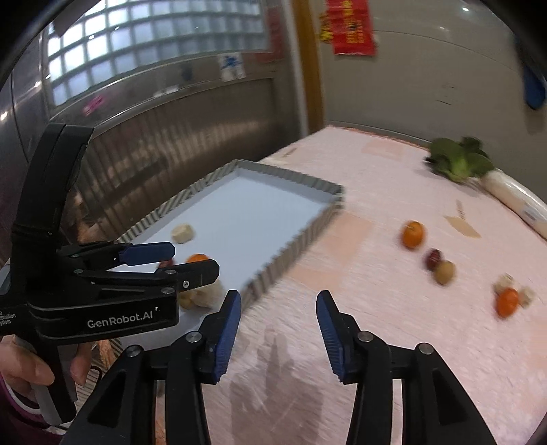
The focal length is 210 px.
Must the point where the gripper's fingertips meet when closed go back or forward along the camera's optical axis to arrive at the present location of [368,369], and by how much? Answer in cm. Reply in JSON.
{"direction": "back", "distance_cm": 7.2}

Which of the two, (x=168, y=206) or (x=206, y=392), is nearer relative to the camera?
(x=206, y=392)

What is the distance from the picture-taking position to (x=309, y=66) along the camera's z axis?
562mm

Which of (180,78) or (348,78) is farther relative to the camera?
(348,78)

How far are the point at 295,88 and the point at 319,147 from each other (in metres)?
0.344

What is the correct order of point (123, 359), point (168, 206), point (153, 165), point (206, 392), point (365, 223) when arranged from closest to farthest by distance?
point (123, 359)
point (206, 392)
point (365, 223)
point (168, 206)
point (153, 165)

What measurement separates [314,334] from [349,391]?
6.2 centimetres

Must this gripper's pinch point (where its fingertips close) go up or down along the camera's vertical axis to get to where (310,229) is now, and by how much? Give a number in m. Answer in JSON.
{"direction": "up", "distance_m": 0.051}

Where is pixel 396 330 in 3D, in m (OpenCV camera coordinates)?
(0.112, 0.081, 0.159)

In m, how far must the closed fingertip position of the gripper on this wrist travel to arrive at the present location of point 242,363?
0.081

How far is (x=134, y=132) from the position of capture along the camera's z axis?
322 mm

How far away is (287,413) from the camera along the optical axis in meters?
0.126

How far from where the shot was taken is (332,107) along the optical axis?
69.3 centimetres

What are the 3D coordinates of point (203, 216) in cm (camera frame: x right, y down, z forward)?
(-11.5, -4.3, 32.2)

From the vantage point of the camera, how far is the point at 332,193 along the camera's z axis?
0.279m

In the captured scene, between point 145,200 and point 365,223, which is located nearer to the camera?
point 365,223

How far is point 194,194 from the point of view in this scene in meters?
0.343

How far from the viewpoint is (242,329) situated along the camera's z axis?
186 millimetres

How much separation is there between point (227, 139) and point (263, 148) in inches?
5.90

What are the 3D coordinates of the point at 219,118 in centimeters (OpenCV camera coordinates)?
(-14.6, -32.6, 47.1)

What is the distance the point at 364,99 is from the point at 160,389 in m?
0.910

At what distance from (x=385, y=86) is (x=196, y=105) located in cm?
61.5

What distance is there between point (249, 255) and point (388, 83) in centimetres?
73.7

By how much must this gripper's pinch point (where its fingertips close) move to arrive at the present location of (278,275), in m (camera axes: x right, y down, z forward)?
(0.002, -0.004, 0.083)

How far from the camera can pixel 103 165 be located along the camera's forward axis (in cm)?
29.8

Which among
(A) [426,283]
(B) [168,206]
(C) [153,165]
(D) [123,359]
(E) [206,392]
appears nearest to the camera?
(D) [123,359]

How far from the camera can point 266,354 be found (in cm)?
16.6
